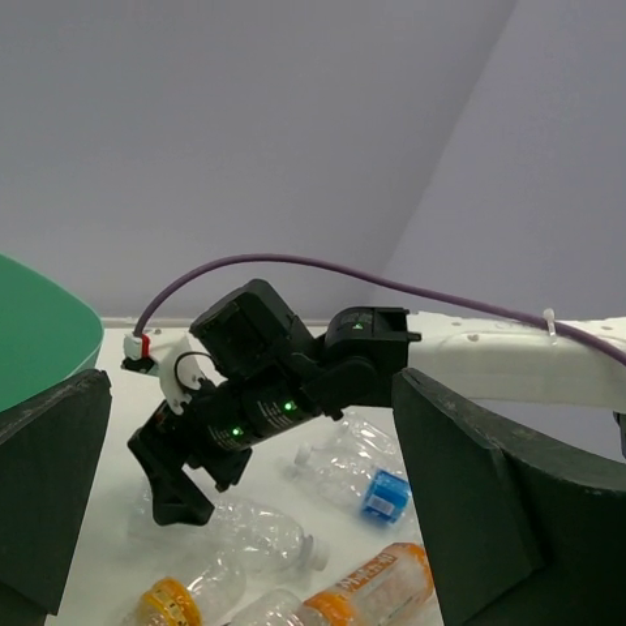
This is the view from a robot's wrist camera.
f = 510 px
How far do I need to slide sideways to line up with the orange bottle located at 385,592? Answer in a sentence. The sideways correction needed to align the end effector with the orange bottle located at 385,592 is 117 millimeters right.
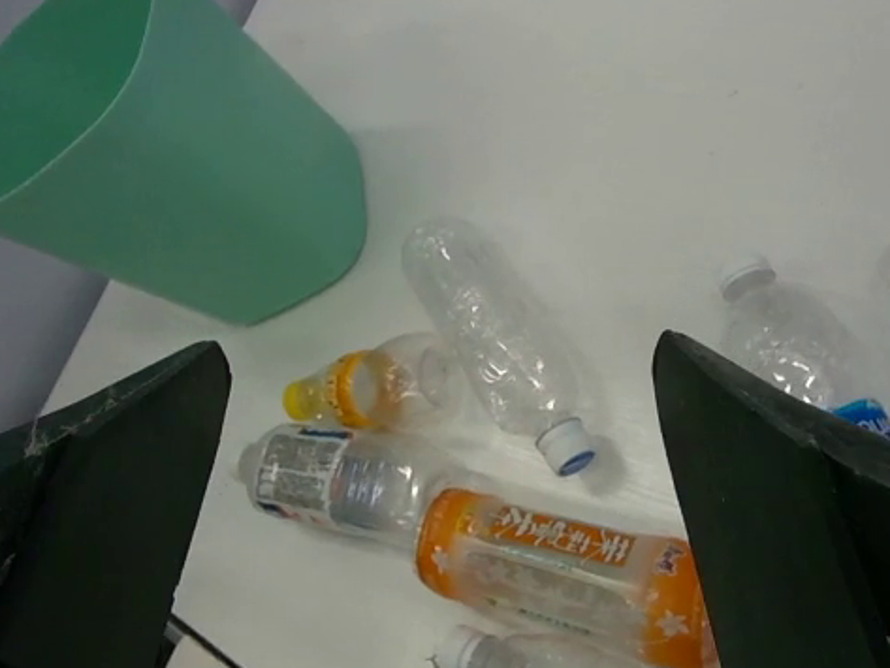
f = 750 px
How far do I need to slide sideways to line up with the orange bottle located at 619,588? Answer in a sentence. The sideways correction needed to align the end effector with the orange bottle located at 619,588 is 83 millimeters right.
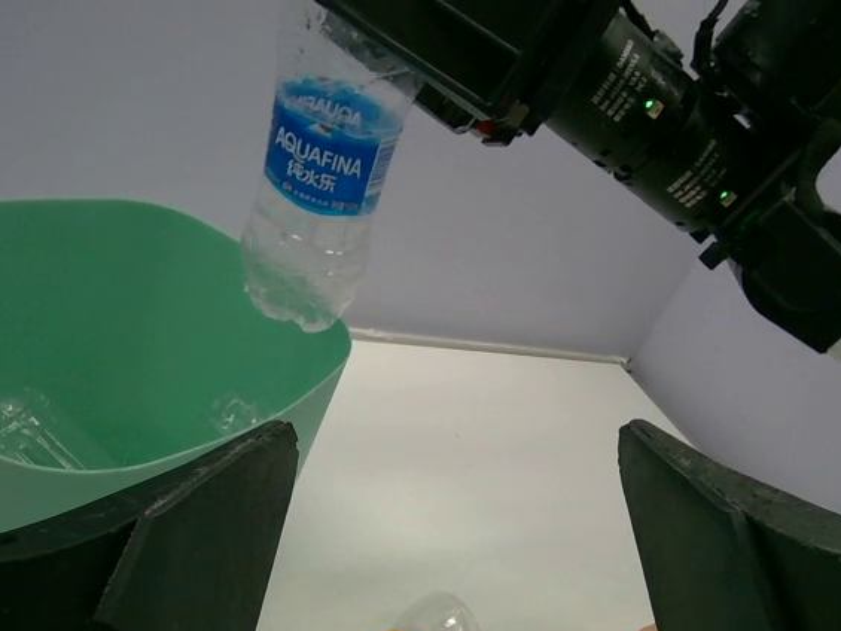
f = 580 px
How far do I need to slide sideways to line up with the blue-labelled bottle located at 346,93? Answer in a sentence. The sideways correction needed to align the end effector with the blue-labelled bottle located at 346,93 is 48 millimeters left.
